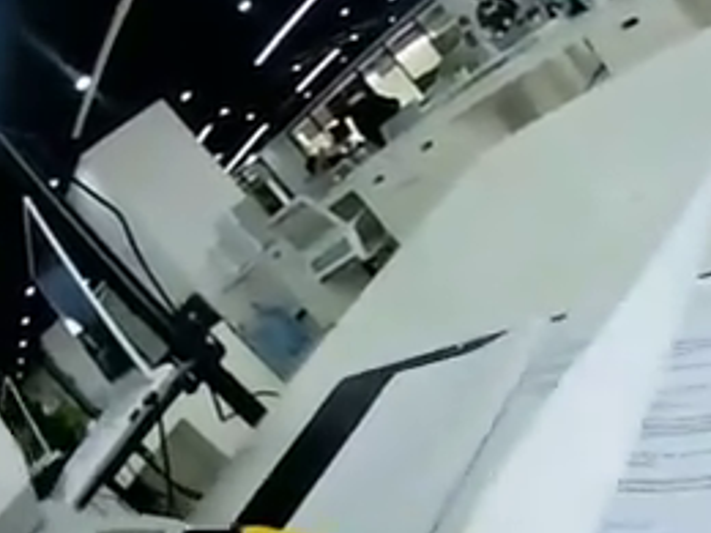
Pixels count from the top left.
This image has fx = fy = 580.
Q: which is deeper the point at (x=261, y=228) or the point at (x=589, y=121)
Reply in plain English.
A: Checking the point at (x=261, y=228) against the point at (x=589, y=121), the farther from the camera turns out to be the point at (x=261, y=228).
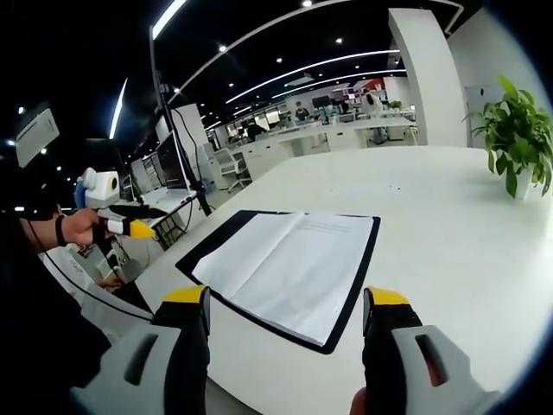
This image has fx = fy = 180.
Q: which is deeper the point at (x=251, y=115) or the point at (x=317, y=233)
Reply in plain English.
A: Checking the point at (x=251, y=115) against the point at (x=317, y=233), the farther from the camera turns out to be the point at (x=251, y=115).
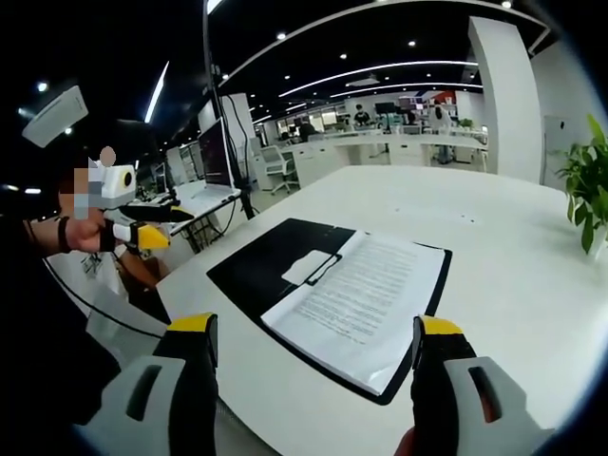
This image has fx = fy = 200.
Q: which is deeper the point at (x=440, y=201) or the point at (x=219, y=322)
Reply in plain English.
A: Checking the point at (x=440, y=201) against the point at (x=219, y=322), the farther from the camera turns out to be the point at (x=440, y=201).
